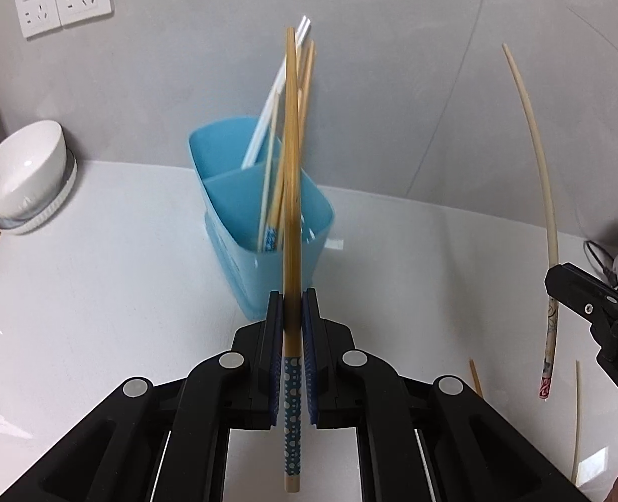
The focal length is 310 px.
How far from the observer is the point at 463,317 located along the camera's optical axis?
334mm

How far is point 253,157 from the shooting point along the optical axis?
0.285m

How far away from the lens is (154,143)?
0.368 metres

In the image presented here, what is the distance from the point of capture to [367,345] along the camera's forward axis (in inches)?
12.06

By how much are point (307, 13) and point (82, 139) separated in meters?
0.383

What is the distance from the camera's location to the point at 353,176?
15.76 inches

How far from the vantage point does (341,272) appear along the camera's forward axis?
1.150ft

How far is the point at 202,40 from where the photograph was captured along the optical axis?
0.249m

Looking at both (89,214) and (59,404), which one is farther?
(89,214)

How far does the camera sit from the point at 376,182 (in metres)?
0.405

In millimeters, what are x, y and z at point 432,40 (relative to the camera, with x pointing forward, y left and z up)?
(233, -128, 204)

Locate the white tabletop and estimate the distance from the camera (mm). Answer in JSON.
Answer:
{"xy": [92, 300], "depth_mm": 286}

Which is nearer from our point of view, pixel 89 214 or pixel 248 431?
pixel 248 431

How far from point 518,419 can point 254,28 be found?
0.526 metres

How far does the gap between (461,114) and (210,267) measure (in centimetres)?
34.0

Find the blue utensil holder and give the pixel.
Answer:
(263,220)

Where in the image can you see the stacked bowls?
[22,175]

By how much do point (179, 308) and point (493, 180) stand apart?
0.440 meters

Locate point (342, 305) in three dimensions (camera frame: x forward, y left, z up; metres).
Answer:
(0.328, -0.036, -0.059)
